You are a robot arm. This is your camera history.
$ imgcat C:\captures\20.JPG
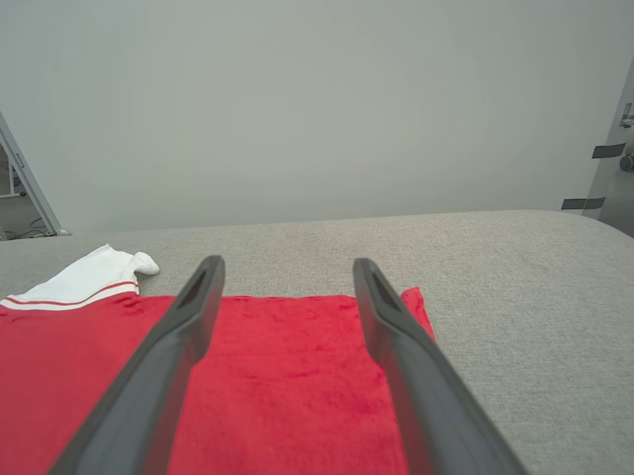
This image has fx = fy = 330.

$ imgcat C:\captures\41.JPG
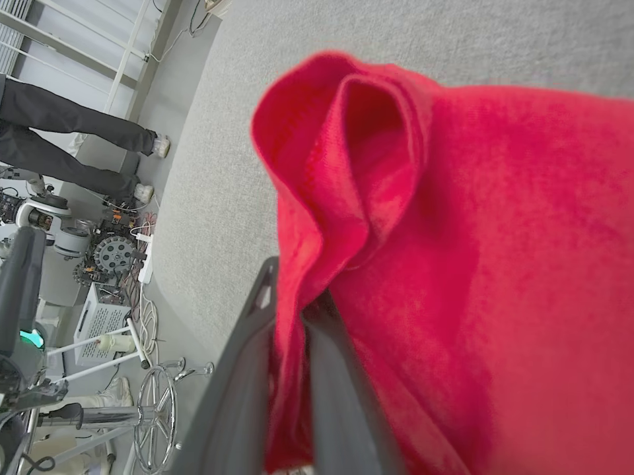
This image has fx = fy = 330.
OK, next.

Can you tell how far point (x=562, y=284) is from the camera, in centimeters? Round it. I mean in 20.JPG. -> Its depth is about 32 cm.
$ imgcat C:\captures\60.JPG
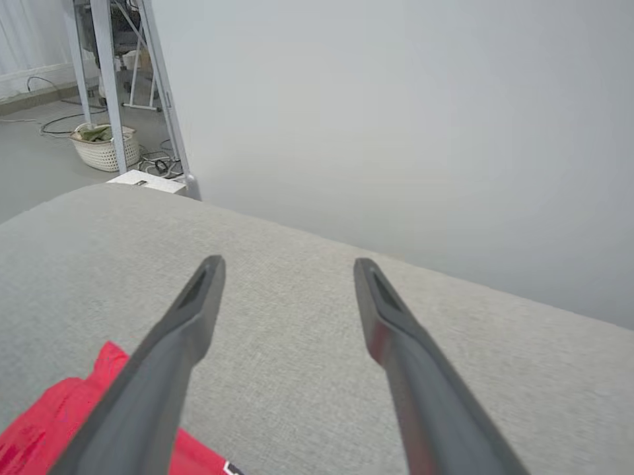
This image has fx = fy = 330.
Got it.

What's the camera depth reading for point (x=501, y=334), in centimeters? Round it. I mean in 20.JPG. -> 26 cm or so.
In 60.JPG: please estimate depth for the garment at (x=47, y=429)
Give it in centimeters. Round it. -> 20 cm or so.
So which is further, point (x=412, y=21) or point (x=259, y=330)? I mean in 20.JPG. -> Point (x=412, y=21) lies farther out.
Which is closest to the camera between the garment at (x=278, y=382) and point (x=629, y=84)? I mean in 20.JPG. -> That's the garment at (x=278, y=382).
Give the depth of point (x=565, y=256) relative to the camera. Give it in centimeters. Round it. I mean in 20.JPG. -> It's about 35 cm away.
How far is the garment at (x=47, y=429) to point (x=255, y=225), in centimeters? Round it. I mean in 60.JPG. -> Estimated: 33 cm.
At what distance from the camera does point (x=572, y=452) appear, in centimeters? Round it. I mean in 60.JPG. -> 25 cm.
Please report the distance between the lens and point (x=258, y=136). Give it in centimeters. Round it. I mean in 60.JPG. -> 68 cm from the camera.
